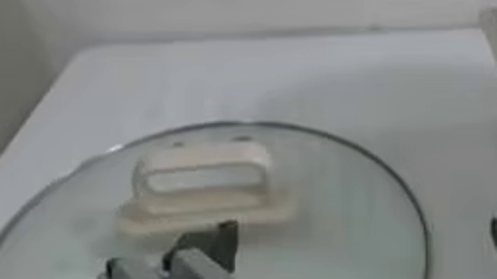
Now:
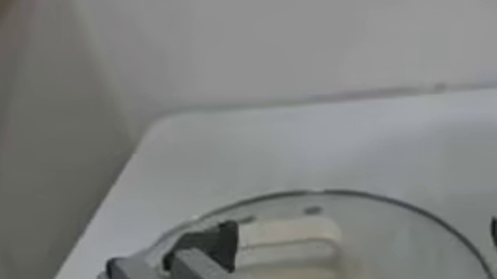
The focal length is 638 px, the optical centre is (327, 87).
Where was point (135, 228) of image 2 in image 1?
[55, 155]
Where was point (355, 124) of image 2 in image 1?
[288, 60]
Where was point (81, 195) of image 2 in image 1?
out of view
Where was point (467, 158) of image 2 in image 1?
[398, 97]
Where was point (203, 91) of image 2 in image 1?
[131, 21]
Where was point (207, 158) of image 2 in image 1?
[133, 88]
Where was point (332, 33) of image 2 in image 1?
out of view
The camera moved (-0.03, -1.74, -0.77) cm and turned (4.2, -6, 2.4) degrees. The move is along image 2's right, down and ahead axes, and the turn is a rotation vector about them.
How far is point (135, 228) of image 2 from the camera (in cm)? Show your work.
In image 1: (55, 155)
Lens distortion: small
Without the rotation = (55, 155) rotated by (-4.2, 6, -2.4) degrees = (132, 209)
Disparity in y = 209 - 228 = -19 px
Pixels from centre = 209 - 87 = 122 px
Depth = (focal length * move down - pixels from centre * move ahead) / disparity = (638 * (-1.74) - 122 * (-0.77)) / (-19) = (-1110.12 - (-93.94)) / (-19) = -1016.18 / (-19) = 53.5 cm
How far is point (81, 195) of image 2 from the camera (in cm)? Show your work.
In image 1: out of view, so can't triangulate
Estimated depth ~ 80.3 cm
